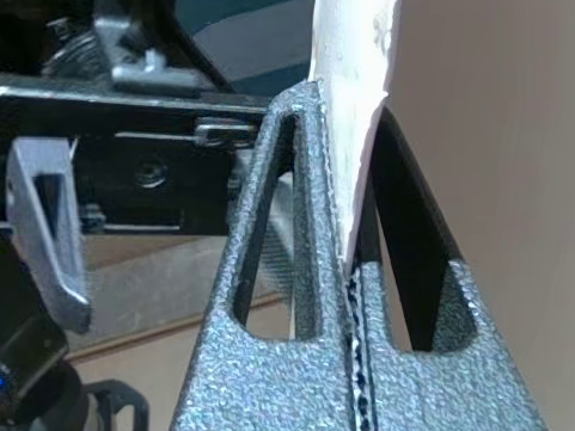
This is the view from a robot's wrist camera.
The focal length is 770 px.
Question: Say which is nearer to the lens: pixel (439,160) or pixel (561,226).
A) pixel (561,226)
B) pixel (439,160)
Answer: A

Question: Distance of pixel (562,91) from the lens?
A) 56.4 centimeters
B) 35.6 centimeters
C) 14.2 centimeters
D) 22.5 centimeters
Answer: A

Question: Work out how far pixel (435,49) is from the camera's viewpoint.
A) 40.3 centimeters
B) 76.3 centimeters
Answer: B

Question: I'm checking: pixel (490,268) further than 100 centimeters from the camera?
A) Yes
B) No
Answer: B

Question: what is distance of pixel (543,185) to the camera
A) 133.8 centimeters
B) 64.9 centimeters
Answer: B

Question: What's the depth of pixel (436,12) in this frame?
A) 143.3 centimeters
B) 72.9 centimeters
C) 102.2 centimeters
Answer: B

